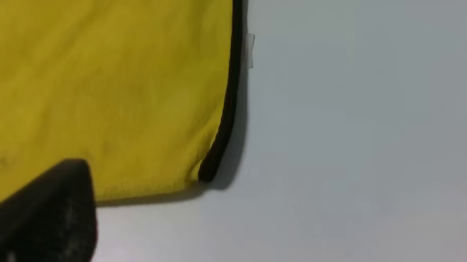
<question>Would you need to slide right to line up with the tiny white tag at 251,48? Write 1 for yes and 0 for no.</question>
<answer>0</answer>
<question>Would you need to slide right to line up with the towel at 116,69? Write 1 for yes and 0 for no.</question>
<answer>0</answer>
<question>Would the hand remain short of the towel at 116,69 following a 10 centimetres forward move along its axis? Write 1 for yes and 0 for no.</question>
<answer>1</answer>
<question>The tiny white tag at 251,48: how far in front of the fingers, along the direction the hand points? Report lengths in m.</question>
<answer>around 0.35 metres</answer>
